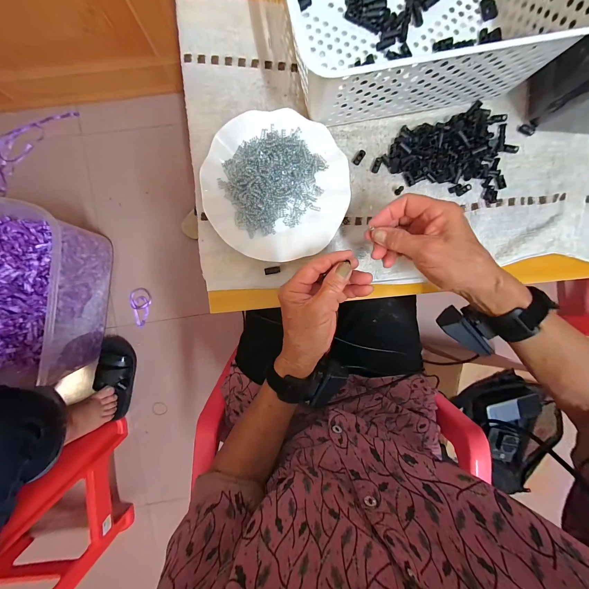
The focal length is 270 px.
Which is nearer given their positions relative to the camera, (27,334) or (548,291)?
(27,334)

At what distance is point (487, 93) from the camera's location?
1.115 feet

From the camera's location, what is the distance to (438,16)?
35.2 centimetres

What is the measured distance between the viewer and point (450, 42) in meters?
0.35

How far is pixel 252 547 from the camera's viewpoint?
8.83 inches

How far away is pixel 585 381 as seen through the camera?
0.27 meters

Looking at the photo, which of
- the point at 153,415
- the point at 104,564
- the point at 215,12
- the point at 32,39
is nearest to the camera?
the point at 215,12

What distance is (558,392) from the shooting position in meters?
0.29

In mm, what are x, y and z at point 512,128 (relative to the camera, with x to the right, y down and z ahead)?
(300, -229, 366)

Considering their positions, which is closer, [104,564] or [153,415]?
[153,415]

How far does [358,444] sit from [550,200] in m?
0.42

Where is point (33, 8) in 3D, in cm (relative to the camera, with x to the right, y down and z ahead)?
(-52.5, -57.6, 53.6)

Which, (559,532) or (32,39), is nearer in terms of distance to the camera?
(559,532)

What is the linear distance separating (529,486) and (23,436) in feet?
3.40

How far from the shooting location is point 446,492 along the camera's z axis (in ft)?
0.83

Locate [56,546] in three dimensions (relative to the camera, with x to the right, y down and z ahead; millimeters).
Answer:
(-768, 814, 860)

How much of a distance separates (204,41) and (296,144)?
0.596ft

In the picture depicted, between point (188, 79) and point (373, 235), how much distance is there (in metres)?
0.32

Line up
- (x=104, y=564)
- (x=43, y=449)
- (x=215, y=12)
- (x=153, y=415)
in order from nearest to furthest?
(x=215, y=12)
(x=43, y=449)
(x=153, y=415)
(x=104, y=564)

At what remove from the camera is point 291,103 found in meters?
0.35

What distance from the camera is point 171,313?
0.85m

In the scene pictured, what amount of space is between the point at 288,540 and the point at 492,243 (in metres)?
0.42

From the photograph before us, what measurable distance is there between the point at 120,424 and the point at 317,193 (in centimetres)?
91.8
